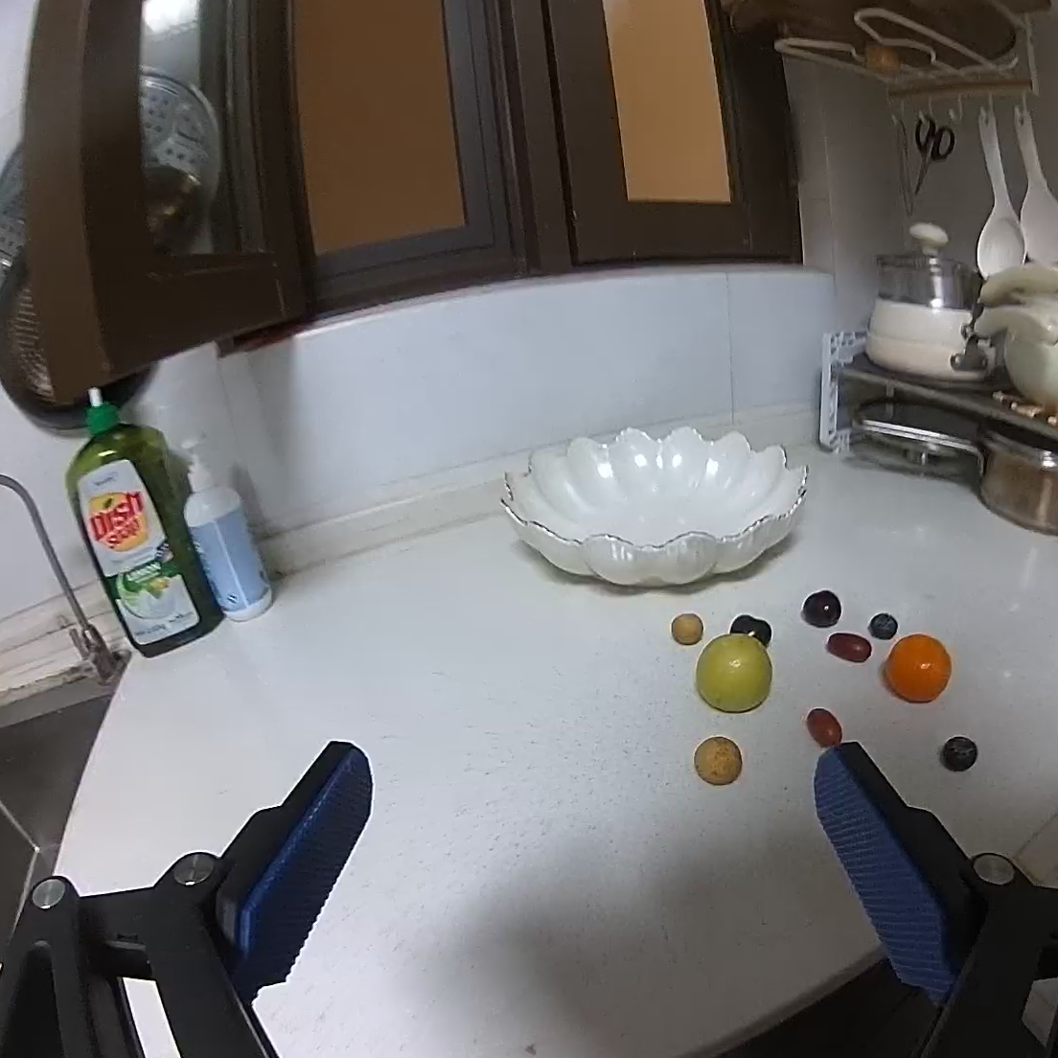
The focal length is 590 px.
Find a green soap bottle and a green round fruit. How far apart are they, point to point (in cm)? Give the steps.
Green soap bottle: at (127, 501), depth ~ 40.8 cm
Green round fruit: at (734, 670), depth ~ 34.4 cm
Gap across the image ~ 52.1 cm
Depth gap = 40.8 - 34.4 = 6.4 cm
Total distance = sqrt(gap across the image**2 + depth gap**2) = sqrt(52.1**2 + 6.4**2) = 52.5 cm
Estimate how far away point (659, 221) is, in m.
0.647
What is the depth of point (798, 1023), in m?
0.199
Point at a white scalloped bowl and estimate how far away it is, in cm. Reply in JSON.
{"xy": [638, 510], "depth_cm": 61.9}
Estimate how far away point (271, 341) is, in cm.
50.1
